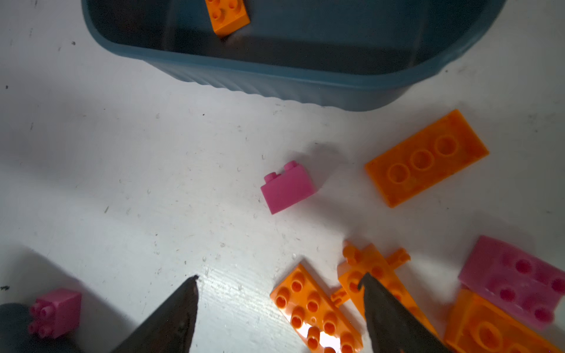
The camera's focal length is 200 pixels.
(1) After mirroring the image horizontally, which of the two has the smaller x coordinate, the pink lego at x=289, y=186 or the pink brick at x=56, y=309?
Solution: the pink lego
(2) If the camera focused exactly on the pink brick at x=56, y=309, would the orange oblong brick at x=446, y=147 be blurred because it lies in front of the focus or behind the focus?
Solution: in front of the focus
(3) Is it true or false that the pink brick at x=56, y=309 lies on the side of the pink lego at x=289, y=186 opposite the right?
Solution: true
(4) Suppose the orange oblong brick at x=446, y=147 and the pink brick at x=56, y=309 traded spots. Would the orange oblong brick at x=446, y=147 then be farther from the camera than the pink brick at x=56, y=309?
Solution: yes
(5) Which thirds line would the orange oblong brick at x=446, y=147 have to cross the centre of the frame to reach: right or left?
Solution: left
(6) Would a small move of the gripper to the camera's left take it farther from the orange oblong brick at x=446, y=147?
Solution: yes
